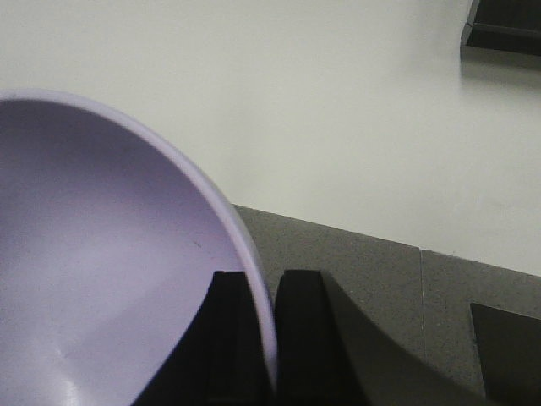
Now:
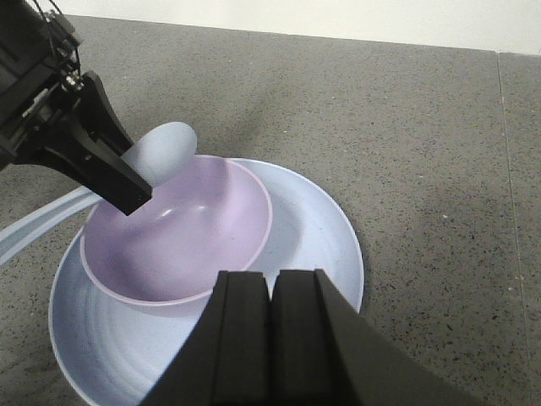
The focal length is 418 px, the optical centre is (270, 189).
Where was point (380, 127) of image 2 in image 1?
hidden
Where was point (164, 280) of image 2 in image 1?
out of view
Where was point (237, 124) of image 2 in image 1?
hidden
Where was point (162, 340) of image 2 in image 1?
out of view
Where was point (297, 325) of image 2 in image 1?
on the gripper
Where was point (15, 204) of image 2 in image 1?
out of view
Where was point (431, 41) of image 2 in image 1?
[369, 232]
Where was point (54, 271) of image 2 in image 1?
out of view
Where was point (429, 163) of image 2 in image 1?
hidden
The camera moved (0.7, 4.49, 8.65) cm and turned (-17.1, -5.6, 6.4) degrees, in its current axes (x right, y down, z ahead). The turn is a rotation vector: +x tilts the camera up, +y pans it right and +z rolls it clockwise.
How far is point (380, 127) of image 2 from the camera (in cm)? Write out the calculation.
In image 1: hidden, so can't triangulate
Depth ≈ 45.1 cm
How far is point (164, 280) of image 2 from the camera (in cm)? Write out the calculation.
In image 1: out of view, so can't triangulate
Depth ≈ 32.2 cm
